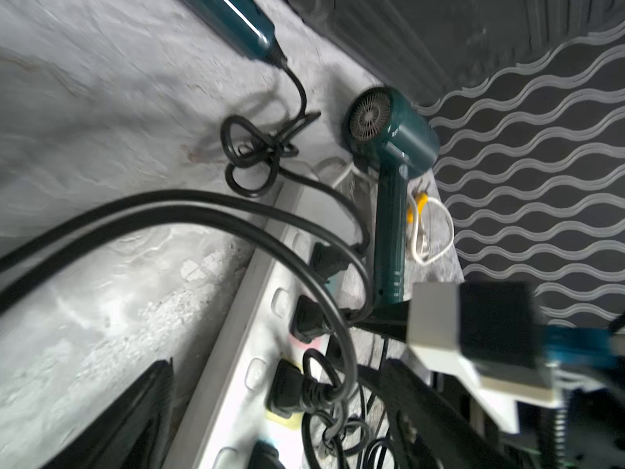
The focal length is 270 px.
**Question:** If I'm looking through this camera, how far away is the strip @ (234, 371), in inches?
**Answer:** 5.9 in.

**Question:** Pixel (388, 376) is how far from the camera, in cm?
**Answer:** 10.1 cm.

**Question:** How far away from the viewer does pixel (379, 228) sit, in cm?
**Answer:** 33.1 cm.

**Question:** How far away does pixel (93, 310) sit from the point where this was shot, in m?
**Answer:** 0.121 m.

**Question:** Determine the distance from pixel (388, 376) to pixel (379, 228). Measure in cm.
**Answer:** 24.1 cm.

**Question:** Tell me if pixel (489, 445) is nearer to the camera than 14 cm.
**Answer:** Yes.

